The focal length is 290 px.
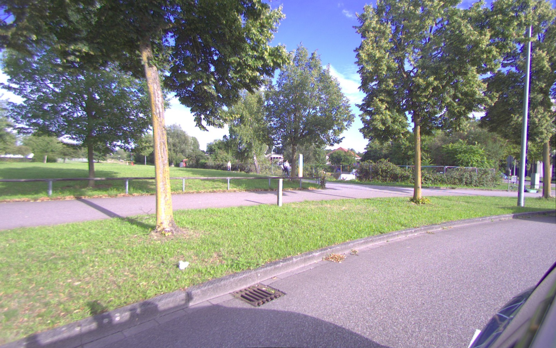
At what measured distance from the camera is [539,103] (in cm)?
1502

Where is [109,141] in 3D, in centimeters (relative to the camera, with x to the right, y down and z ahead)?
(-705, -119, 1230)

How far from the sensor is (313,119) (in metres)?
16.6

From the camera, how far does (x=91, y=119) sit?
35.1ft

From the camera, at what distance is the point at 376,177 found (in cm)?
2944

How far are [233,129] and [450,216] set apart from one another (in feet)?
101

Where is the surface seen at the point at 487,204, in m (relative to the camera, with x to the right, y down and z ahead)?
(9.40, 1.42, 12.65)

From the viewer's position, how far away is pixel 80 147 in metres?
12.7

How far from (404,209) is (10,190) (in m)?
14.1

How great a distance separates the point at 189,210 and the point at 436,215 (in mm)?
7320

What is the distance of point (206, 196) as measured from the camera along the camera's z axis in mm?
11554

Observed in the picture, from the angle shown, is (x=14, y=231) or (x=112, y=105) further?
(x=112, y=105)

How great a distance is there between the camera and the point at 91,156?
12.2m

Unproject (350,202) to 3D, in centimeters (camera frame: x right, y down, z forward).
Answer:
(304, 123, 1141)

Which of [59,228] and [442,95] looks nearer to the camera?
[59,228]

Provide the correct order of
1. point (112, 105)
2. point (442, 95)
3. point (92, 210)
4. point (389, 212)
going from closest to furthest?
point (92, 210) → point (389, 212) → point (442, 95) → point (112, 105)

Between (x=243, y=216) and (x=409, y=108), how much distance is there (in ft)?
30.9

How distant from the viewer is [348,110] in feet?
59.8

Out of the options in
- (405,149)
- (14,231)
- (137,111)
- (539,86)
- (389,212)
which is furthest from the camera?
(405,149)

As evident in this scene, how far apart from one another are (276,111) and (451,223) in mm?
12347

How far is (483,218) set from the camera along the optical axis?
29.3ft

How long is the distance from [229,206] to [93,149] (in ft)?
21.6
